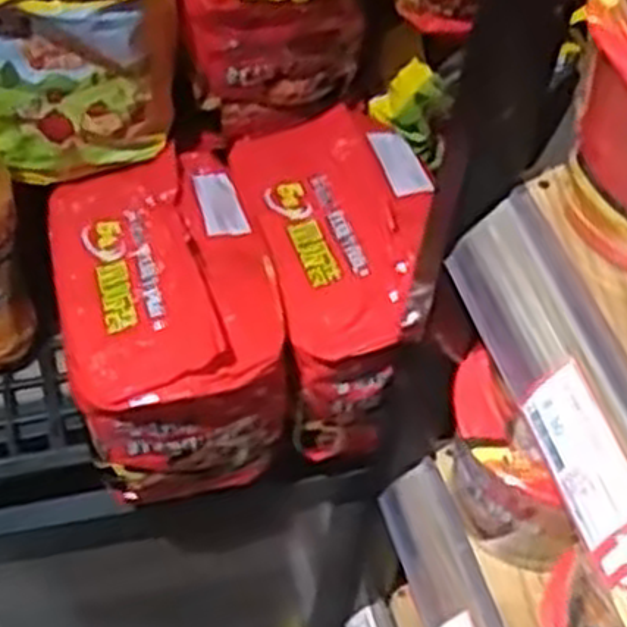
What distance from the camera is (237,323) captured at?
0.644 meters

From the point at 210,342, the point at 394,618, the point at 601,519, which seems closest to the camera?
the point at 601,519

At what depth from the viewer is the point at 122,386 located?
24.87 inches

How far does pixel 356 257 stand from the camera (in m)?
0.699

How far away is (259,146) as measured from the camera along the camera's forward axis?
756 millimetres

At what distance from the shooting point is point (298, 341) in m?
0.669

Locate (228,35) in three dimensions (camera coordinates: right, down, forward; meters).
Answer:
(-0.055, -0.179, 0.688)

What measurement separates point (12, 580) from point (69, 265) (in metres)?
0.292

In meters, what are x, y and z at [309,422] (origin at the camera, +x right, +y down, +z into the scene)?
(-0.004, 0.073, 0.724)

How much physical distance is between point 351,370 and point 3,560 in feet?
1.064

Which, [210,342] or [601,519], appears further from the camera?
[210,342]

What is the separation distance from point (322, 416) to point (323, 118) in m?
0.210

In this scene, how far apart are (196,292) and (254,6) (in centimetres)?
18.2

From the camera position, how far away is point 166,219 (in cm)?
69.1

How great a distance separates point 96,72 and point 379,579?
1.537 feet

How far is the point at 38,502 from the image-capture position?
0.776 m

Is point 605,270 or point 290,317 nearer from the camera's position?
point 605,270

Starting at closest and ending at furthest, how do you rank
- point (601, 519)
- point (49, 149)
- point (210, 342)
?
point (601, 519), point (210, 342), point (49, 149)

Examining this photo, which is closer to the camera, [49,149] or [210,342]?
[210,342]

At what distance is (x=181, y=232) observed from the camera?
680mm

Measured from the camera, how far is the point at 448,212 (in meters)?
0.550

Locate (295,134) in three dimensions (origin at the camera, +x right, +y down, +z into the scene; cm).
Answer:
(-1.3, -12.6, 75.9)

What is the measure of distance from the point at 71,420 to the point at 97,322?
0.129 metres
